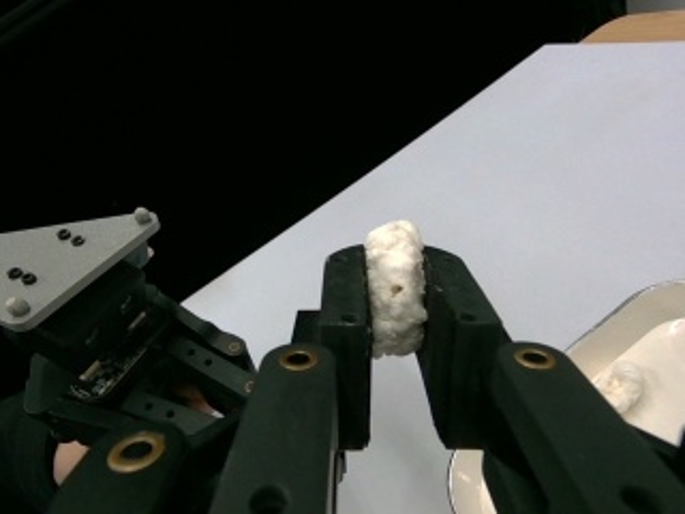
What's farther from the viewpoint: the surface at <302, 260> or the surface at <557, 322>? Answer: The surface at <302, 260>
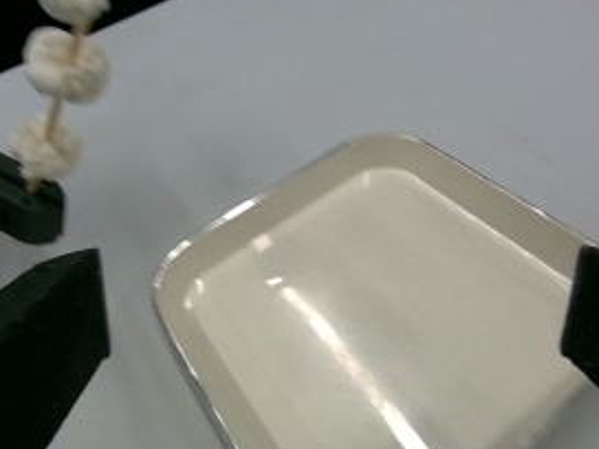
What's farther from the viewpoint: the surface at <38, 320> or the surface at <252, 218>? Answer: The surface at <252, 218>
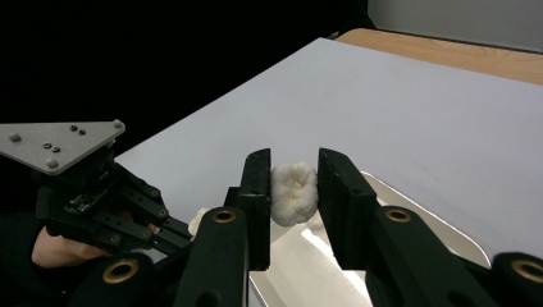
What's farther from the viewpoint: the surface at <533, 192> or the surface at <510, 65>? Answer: The surface at <510, 65>
